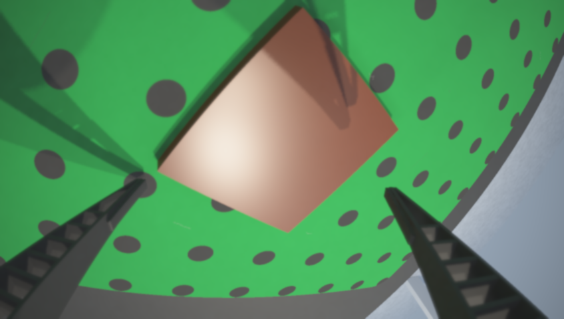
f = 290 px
more remote of the spot at pixel (219, 290) and the spot at pixel (306, 62)	The spot at pixel (219, 290).
distance the tile located at (281, 127) to the spot at pixel (288, 155)	0.016 m.
the tile located at (281, 127) z distance from camera	0.122 m.
